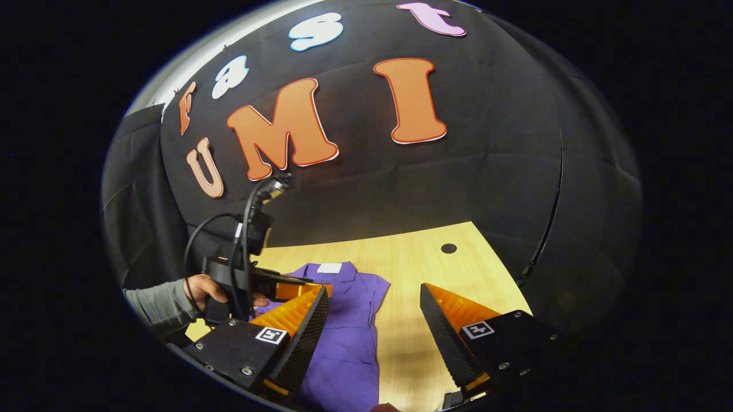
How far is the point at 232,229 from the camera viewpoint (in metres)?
0.734

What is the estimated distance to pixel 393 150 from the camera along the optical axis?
49.6cm

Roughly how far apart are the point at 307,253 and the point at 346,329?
0.462 metres

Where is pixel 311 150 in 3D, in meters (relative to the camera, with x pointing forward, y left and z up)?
(0.496, 0.164, 0.201)

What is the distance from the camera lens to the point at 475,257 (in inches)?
19.83

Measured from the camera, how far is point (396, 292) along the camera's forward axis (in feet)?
1.451

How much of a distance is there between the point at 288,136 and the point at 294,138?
0.022 m

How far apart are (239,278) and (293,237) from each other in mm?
609

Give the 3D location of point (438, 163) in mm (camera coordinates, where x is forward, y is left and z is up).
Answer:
(517, -212, 166)

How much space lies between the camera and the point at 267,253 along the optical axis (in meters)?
0.786

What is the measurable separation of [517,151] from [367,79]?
1.756 feet

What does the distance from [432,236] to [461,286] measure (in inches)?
10.91

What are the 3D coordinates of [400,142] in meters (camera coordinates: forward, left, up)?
(0.477, -0.089, 0.219)

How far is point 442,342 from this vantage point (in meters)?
0.079

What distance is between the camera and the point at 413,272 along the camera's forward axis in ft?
1.689

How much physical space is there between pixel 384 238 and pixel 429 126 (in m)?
0.493

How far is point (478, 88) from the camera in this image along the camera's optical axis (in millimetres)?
339

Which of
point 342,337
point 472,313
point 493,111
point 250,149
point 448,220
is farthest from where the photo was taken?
point 448,220

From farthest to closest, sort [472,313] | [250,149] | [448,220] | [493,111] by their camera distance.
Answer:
1. [448,220]
2. [250,149]
3. [493,111]
4. [472,313]

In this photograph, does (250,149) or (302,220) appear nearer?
(250,149)

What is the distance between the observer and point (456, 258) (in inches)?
20.62

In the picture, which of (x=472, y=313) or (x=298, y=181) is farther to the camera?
(x=298, y=181)

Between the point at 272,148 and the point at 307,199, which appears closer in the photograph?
the point at 272,148
